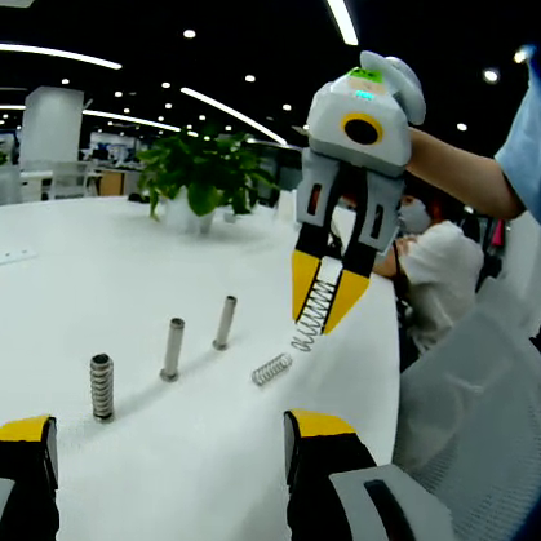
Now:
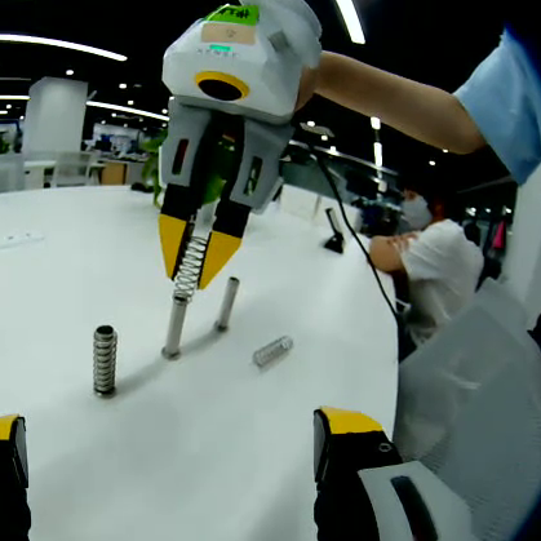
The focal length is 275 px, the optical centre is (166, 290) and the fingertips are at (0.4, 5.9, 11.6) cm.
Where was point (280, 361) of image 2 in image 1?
[280, 379]
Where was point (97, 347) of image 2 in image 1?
[94, 376]
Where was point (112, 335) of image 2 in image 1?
[108, 363]
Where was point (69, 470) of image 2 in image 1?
[69, 492]
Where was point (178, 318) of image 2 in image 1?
[176, 340]
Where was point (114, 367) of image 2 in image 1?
[111, 393]
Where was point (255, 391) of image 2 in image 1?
[254, 410]
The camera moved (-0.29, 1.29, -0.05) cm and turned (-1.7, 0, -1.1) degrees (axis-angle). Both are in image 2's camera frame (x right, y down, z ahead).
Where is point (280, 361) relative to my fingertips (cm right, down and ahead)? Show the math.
Match in image 1: (280, 379)
Lens distortion: too large to triangulate
Estimated depth ≈ 25.3 cm
Right of the camera ≈ 11.6 cm
Down from the camera ≈ 7.1 cm
From the fingertips = (right, down, depth) - fingertips = (11.6, 7.1, 25.3) - (0.4, 5.9, 11.6) = (11.2, 1.2, 13.7) cm
Between the fingers? no
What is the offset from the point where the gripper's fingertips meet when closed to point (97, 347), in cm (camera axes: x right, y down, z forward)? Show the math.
Match in image 1: (94, 376)
Lens distortion: too large to triangulate
Estimated depth ≈ 16.8 cm
Right of the camera ≈ -4.4 cm
Down from the camera ≈ 3.7 cm
From the fingertips = (right, down, depth) - fingertips = (-4.4, 3.7, 16.8) - (0.4, 5.9, 11.6) = (-4.8, -2.2, 5.2) cm
Between the fingers? no
